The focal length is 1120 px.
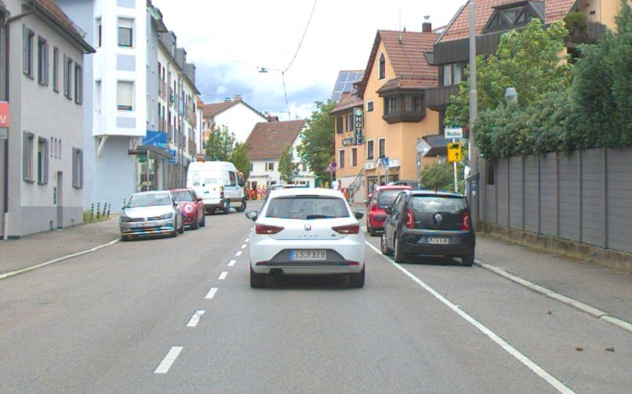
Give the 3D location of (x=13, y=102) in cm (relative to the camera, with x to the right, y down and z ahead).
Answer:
(-910, -271, 3402)

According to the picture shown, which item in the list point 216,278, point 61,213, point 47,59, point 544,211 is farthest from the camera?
point 61,213

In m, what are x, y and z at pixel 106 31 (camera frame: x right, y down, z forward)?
(-10.54, -7.97, 56.71)

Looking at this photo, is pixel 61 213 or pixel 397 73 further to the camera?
pixel 397 73

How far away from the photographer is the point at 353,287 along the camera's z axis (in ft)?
55.0

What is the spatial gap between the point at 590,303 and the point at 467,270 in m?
6.04

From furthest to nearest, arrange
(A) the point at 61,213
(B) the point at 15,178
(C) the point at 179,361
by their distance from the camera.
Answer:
(A) the point at 61,213 > (B) the point at 15,178 > (C) the point at 179,361

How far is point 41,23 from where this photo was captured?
36.6 metres

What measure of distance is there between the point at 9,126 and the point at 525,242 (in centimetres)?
1381

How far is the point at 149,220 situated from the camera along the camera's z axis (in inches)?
1359

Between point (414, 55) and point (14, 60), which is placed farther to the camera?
point (414, 55)

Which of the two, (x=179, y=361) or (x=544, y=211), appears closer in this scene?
(x=179, y=361)

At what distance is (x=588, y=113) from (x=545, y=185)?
5.83 meters

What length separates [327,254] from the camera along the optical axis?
51.9 feet

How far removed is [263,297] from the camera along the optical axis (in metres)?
15.5

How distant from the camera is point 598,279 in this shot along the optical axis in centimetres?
1813

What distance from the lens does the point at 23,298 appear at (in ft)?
54.1

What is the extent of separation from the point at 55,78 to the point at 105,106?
57.8 ft

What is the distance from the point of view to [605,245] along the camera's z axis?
68.9 ft

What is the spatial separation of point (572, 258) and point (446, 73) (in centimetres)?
4812

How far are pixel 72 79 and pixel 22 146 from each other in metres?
8.71

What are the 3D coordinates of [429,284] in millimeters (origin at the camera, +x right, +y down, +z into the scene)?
(1806, 1328, 17718)

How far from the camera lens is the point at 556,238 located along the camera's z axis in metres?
24.4
